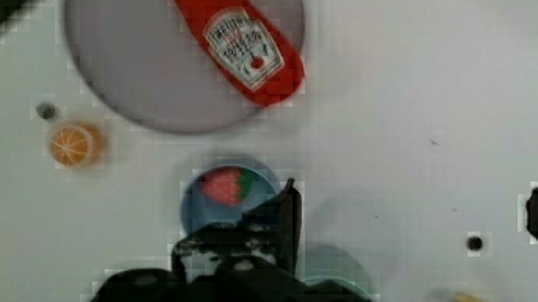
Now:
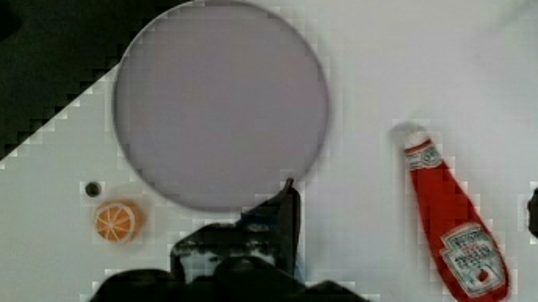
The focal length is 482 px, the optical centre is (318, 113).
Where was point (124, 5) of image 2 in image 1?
hidden
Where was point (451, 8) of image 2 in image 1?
[484, 87]
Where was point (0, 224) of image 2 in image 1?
out of view
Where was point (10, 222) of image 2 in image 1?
out of view
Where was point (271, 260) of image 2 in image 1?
on the gripper
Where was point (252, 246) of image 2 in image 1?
on the gripper
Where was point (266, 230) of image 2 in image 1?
on the gripper
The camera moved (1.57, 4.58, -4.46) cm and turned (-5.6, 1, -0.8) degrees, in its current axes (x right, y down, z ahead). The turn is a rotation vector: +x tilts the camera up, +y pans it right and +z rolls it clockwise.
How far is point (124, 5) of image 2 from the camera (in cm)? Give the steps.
In image 1: hidden, so can't triangulate
Estimated depth ≈ 119.3 cm
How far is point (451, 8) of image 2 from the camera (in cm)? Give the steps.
In image 1: (484, 87)
Lens distortion: small
Without the rotation = (484, 87) rotated by (5.6, -1, 0.8) degrees = (477, 42)
Parallax in y = 42 − 8 = 34 px
Pixels from centre = 42 − 113 = -71 px
Depth = (focal length × move down − pixels from centre × move ahead) ÷ parallax = (482 × 4.58 − (-71) × (-4.46)) ÷ 34 = (2207.56 − 316.66) ÷ 34 = 1890.9 ÷ 34 = 55.6 cm
